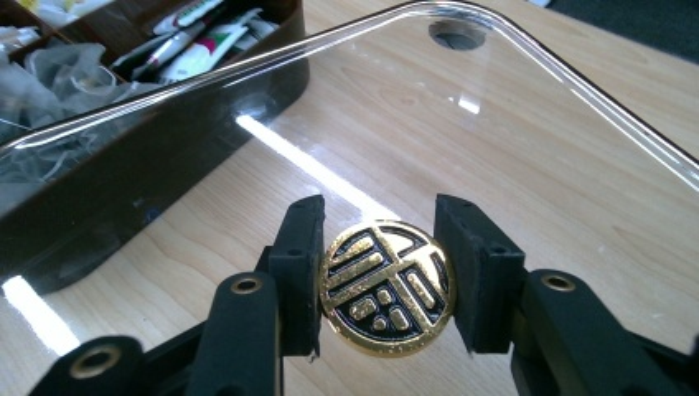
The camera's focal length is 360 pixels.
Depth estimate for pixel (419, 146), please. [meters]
0.250

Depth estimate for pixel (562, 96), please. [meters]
0.274

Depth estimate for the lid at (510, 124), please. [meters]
0.260

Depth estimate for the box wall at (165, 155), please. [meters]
0.198

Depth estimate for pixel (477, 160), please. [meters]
0.243

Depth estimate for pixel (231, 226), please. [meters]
0.218

